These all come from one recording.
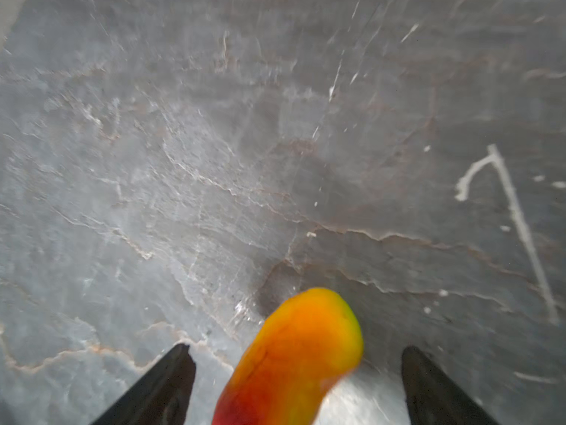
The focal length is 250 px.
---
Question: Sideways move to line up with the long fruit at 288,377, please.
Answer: left 0.6 centimetres

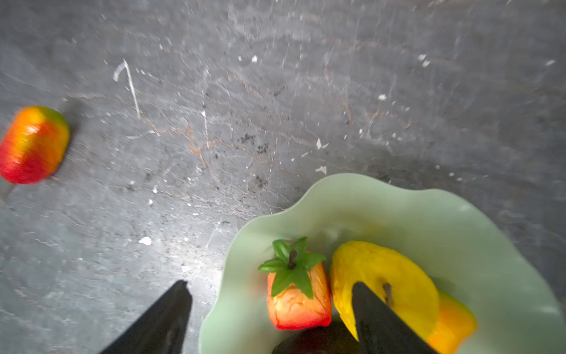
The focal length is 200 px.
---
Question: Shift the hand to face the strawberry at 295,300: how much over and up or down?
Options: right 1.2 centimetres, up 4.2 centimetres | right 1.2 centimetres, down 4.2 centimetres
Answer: right 1.2 centimetres, down 4.2 centimetres

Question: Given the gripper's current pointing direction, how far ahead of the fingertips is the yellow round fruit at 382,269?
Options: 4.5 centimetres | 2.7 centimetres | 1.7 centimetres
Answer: 2.7 centimetres

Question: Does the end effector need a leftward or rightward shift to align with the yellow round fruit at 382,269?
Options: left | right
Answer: right

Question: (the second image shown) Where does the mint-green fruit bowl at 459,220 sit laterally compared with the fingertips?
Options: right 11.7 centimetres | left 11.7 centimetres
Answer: right 11.7 centimetres

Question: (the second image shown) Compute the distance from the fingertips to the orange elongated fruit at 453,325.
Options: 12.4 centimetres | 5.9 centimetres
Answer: 12.4 centimetres

